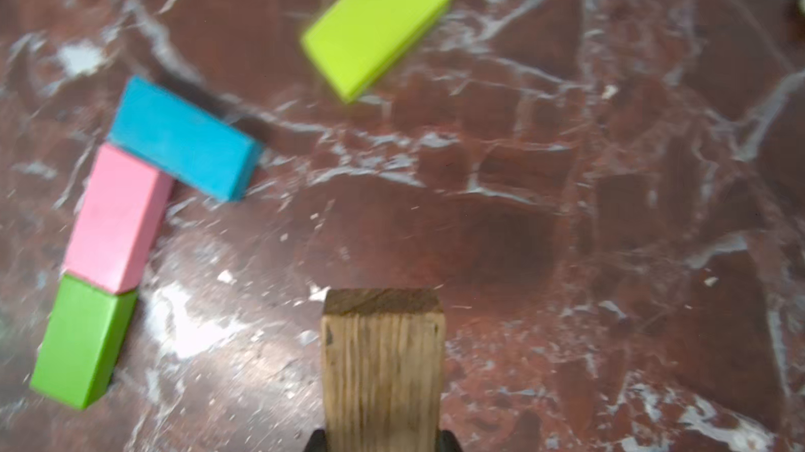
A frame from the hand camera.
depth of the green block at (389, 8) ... 15 cm.
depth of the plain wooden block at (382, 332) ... 8 cm.
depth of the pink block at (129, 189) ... 16 cm.
